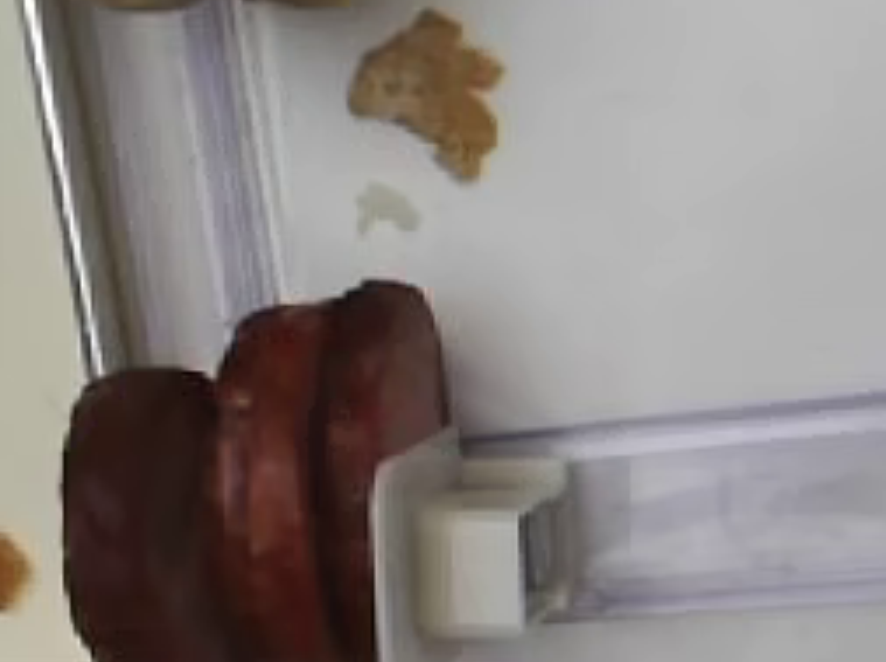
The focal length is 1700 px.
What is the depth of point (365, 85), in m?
0.288
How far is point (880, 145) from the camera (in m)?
0.267
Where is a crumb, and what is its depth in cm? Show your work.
Position in the image: (418, 82)
Opposite edges: (376, 49), (495, 123)
Apparent span = sqrt((495 - 376)^2 + (123 - 49)^2) = 140 px
True span: about 2.4 cm
Distance from the camera = focal length * true span / apparent span = 1700 * 2.4 / 140 = 29.1 cm
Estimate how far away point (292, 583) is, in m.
0.242
